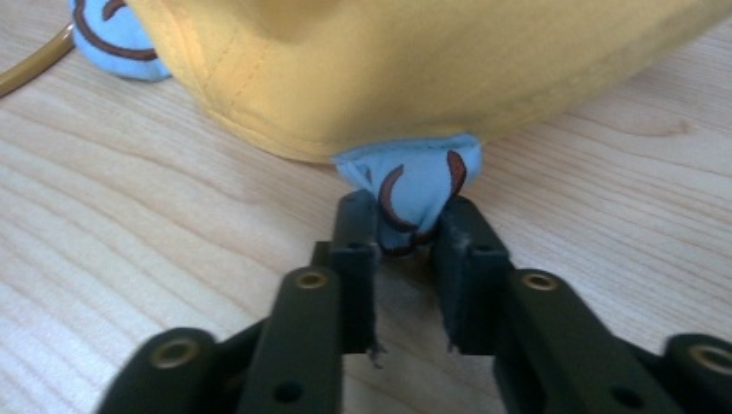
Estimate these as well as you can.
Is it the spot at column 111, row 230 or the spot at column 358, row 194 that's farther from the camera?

spot at column 111, row 230

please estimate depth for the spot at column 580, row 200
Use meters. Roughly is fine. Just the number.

0.12

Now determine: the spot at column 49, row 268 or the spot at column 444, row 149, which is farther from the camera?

spot at column 49, row 268

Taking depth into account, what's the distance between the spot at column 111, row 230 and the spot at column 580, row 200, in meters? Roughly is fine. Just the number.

0.15

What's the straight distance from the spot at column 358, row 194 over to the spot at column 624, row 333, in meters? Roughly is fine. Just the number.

0.09

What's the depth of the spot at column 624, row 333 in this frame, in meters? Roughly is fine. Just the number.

0.11

